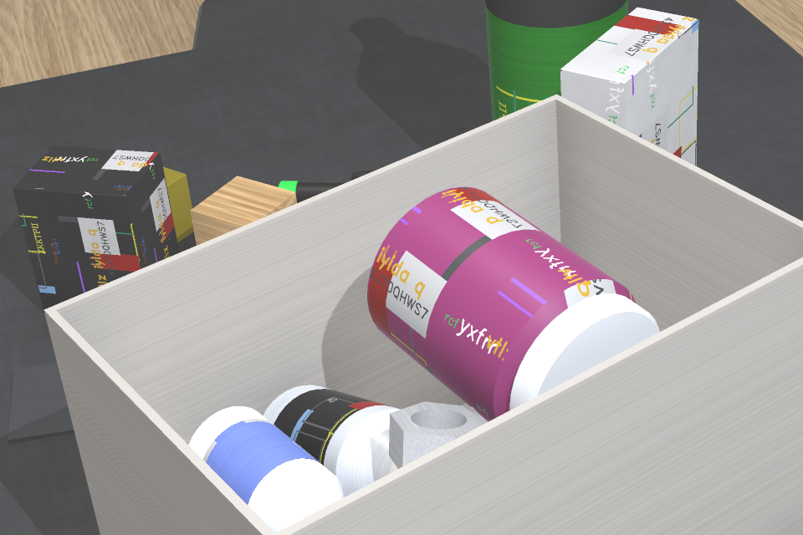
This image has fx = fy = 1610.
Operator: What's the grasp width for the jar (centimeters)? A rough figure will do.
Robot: It's about 8 centimeters across.
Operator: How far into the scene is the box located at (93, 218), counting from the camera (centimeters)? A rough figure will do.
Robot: Maybe 98 centimeters.
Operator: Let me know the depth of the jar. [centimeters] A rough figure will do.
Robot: 70 centimeters, roughly.
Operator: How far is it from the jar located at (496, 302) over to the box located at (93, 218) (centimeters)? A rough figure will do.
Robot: Somewhere around 37 centimeters.
